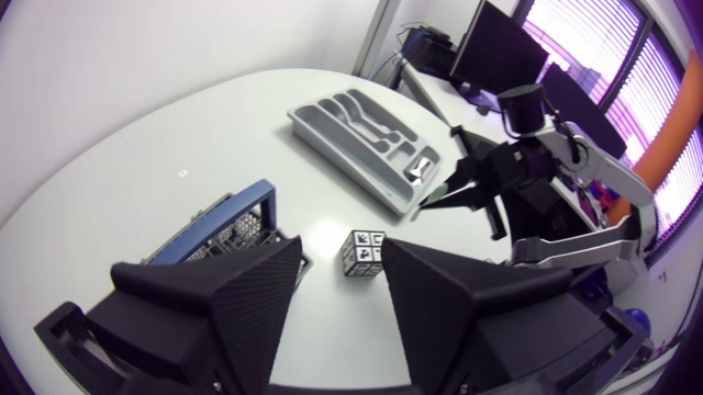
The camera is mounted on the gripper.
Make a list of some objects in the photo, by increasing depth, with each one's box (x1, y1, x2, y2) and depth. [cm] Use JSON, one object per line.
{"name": "blue and gray dish rack", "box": [143, 180, 312, 287], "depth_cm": 19.0}
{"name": "black and white cube", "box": [342, 230, 386, 276], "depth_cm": 38.1}
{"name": "gray cutlery tray", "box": [288, 89, 442, 215], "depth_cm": 59.1}
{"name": "black computer monitor", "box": [449, 0, 548, 112], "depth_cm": 98.8}

